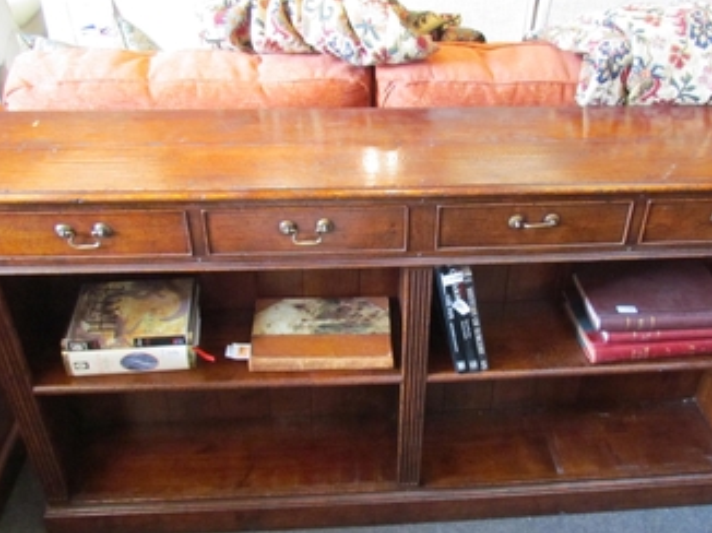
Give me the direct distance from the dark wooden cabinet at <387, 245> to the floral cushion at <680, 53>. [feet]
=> 2.2 feet
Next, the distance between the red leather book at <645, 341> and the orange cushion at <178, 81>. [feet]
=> 3.2 feet
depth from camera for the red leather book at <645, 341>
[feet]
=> 6.1 feet
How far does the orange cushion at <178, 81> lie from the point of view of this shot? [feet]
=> 5.9 feet
